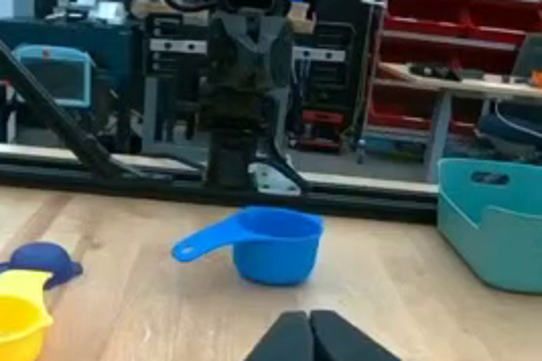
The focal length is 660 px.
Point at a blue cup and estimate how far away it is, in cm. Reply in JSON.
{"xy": [271, 234], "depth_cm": 59.1}
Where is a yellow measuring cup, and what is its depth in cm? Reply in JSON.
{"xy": [9, 341], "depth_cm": 37.9}
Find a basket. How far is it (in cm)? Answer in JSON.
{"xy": [536, 230], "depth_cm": 56.2}
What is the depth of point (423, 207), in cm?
75.8
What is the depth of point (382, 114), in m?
3.712
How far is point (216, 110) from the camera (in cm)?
70.7
